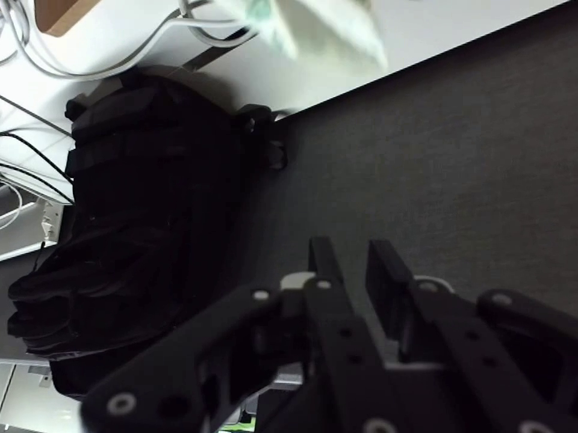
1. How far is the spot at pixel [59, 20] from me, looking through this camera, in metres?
0.257 m
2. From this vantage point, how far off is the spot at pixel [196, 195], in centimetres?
63.7 cm
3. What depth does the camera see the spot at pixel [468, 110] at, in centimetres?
53.8 cm
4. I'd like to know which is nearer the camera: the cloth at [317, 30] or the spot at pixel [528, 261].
the spot at pixel [528, 261]
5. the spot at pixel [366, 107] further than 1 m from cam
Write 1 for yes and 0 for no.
0
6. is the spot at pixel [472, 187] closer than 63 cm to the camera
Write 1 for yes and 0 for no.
1
